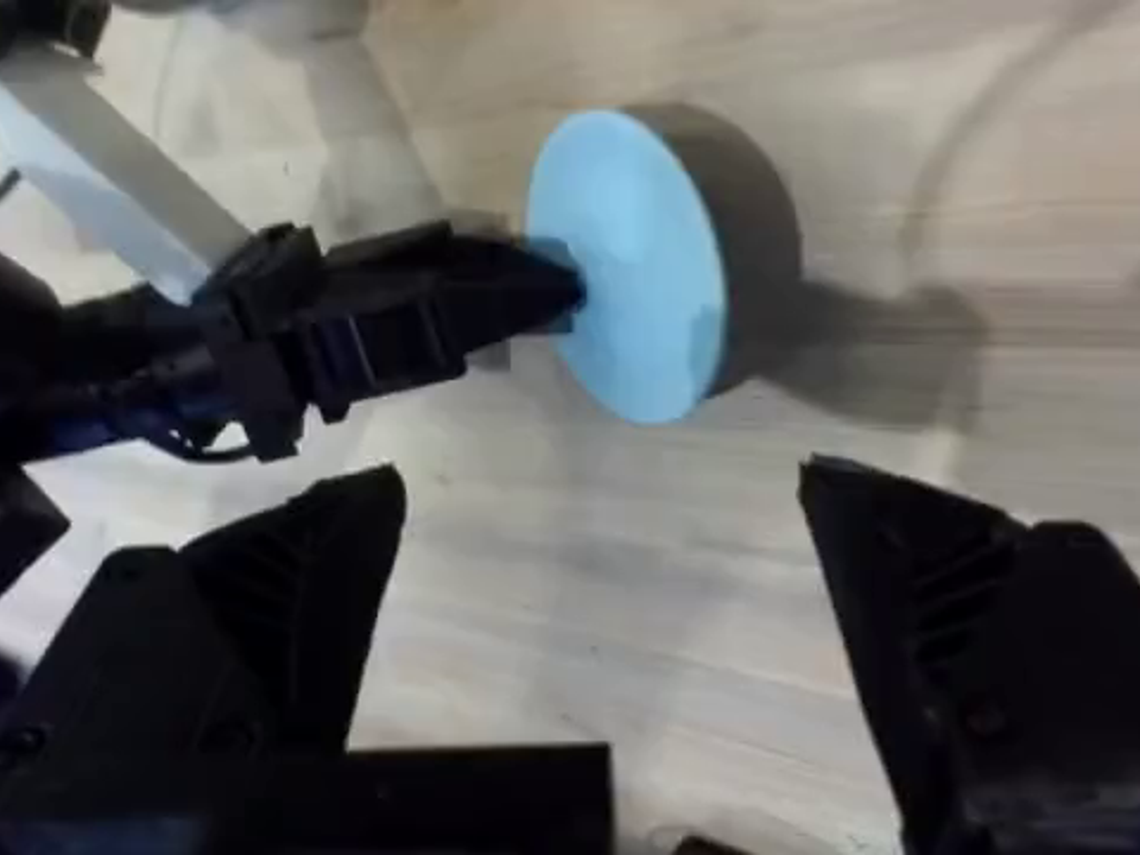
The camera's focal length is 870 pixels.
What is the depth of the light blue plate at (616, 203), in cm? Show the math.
Actual span ≈ 11.0 cm
Edge pixels: (586, 112), (672, 419)
Apparent span = sqrt((672 - 586)^2 + (419 - 112)^2) = 319 px
Depth = focal length * actual span / apparent span = 870 * 11.0 / 319 = 30.0 cm
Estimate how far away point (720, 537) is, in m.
0.355
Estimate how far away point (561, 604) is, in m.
0.413
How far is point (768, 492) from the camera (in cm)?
33.7
